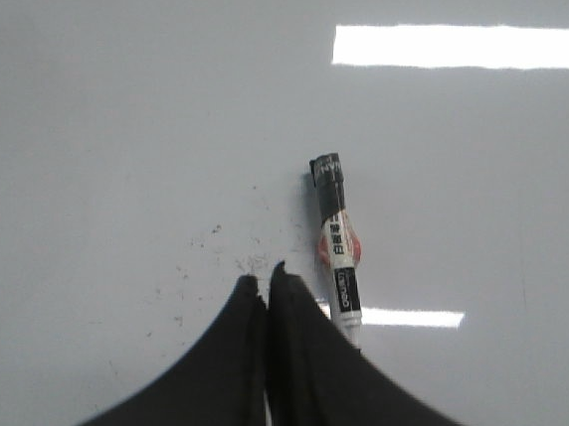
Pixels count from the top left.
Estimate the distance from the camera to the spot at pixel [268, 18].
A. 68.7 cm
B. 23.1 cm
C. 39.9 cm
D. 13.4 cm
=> C.
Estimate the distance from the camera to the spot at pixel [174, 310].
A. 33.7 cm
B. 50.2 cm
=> A.
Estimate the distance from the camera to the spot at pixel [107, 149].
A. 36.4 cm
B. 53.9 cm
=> A.
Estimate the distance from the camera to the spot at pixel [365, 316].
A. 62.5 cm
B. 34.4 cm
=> B.
